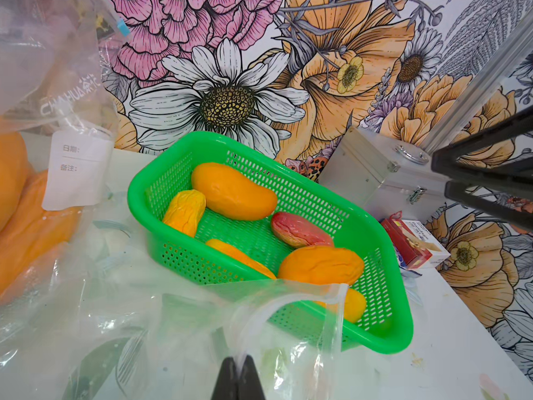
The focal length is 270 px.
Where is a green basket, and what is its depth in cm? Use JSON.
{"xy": [358, 228], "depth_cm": 48.7}
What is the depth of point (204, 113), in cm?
51.7
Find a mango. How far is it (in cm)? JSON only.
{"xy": [245, 201], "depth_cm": 44.9}
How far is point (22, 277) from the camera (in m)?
0.26
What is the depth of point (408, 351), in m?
0.43
